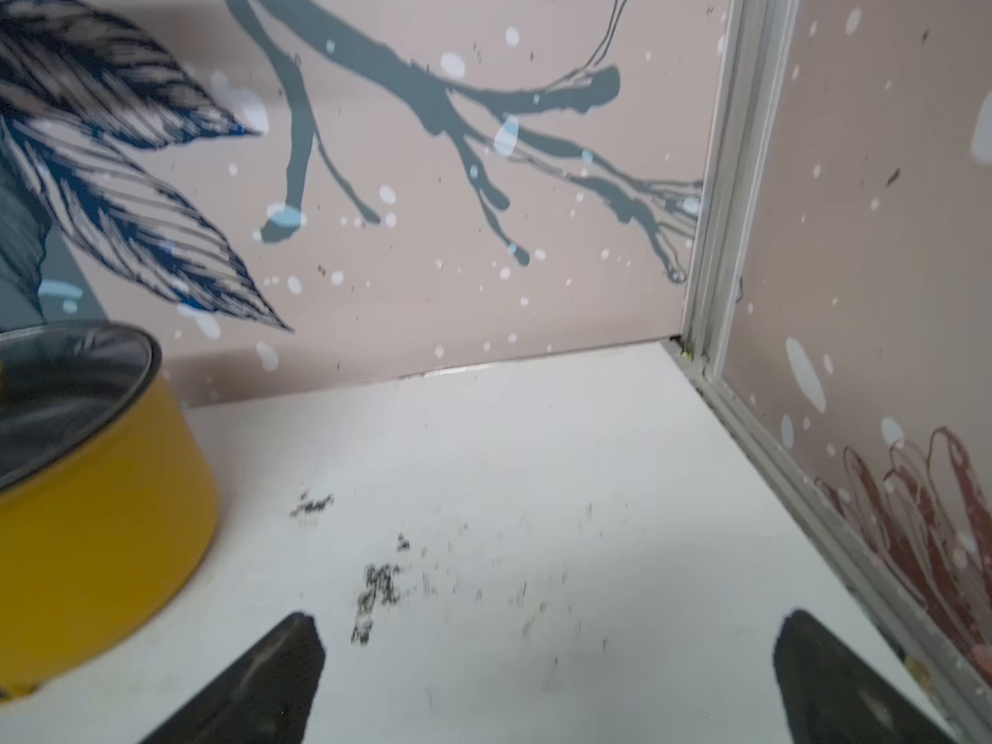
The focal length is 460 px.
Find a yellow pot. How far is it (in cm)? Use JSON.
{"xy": [34, 535], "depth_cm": 20.8}
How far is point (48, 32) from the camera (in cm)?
31.7
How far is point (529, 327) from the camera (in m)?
0.510
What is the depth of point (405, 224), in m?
0.430
